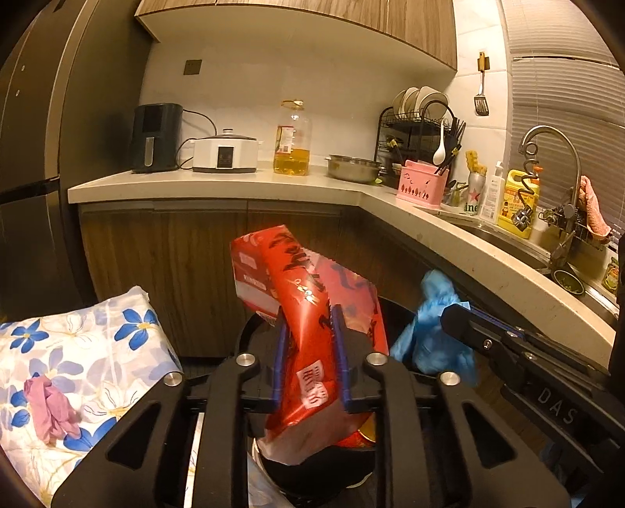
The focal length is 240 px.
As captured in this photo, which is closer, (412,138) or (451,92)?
(451,92)

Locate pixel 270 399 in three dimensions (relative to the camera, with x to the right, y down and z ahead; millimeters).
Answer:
(-12, 44, 64)

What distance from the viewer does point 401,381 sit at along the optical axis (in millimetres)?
64

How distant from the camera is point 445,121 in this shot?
0.879 meters

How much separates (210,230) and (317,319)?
0.644 metres

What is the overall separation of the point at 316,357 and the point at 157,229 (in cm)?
70.9

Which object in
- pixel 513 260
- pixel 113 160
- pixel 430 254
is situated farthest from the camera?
pixel 113 160

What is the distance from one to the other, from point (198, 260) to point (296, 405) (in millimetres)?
697

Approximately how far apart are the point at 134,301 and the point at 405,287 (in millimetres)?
571

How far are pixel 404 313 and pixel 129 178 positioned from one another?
2.917 feet

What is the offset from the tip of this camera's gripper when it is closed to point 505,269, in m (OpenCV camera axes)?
(0.273, -0.015, 0.126)

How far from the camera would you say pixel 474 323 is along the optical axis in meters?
0.107

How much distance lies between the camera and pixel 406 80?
1088 mm

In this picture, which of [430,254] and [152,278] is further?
[152,278]

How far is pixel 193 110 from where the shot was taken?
0.919 meters

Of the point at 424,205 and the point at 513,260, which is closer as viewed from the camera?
the point at 513,260

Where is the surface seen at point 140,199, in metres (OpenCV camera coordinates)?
(-0.501, -0.164, 0.568)

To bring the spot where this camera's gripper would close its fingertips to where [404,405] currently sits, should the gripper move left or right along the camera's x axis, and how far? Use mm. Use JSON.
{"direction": "right", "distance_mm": 27}

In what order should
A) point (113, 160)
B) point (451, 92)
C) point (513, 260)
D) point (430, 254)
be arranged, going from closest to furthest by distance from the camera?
point (513, 260)
point (430, 254)
point (113, 160)
point (451, 92)

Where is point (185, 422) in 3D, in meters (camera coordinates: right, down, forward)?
(-0.040, 0.054, 0.056)

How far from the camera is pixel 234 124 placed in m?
1.006

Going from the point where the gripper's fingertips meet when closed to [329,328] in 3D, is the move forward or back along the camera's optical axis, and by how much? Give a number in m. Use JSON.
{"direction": "back", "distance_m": 0.024}

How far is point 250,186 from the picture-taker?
63.8 centimetres

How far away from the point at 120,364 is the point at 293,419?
283mm

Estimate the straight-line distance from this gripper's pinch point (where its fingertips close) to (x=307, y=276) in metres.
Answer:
0.026

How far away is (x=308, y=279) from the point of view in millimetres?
120

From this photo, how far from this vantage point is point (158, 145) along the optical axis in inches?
29.46
